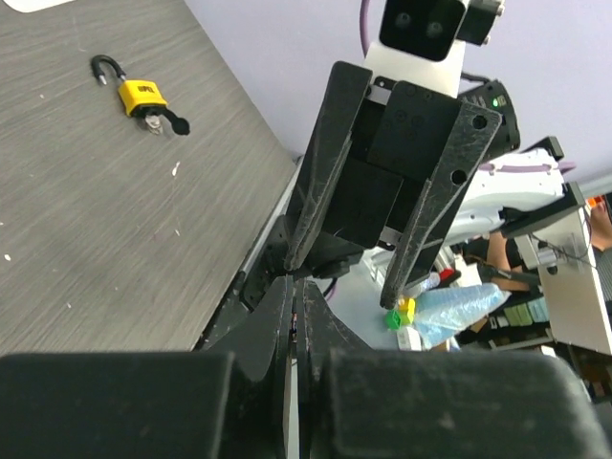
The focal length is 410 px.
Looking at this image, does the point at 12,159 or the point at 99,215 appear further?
the point at 99,215

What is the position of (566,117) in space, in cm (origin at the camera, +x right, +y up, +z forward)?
(44.3, 19.1, 70.4)

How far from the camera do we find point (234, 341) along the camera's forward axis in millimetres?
83

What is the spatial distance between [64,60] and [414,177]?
411 millimetres

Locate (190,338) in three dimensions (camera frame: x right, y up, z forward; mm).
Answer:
(-128, -120, 454)

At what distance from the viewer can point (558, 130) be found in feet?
2.359

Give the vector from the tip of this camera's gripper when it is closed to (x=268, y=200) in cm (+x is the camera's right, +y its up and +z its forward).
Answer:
(-5.7, 6.7, 53.3)

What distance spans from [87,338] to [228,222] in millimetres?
256

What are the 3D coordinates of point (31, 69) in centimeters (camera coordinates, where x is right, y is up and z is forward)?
(-27.5, 16.0, 40.4)

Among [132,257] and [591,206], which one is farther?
[591,206]

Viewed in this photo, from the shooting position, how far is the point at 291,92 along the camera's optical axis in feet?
2.535

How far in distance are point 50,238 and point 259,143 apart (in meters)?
0.420

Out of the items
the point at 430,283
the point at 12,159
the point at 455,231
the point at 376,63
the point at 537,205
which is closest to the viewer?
the point at 376,63

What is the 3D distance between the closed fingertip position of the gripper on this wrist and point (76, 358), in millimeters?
117

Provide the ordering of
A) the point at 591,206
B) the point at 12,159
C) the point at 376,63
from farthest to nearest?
1. the point at 591,206
2. the point at 12,159
3. the point at 376,63

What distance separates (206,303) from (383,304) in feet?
1.131

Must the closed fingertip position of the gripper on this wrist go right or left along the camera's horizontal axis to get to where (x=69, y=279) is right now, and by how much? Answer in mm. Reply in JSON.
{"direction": "left", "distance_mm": 207}

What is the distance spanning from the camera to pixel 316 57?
2.391ft

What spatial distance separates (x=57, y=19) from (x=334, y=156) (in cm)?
42.3

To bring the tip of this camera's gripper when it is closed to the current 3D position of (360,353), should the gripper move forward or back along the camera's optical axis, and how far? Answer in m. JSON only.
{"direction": "back", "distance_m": 0.115}

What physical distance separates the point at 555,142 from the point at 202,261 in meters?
0.449

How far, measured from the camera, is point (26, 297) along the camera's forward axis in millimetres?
329

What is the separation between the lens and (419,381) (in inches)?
1.28

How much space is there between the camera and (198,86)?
63.0cm

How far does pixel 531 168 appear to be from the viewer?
458 mm

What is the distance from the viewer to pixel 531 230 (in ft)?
1.777

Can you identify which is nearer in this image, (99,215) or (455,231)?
(99,215)
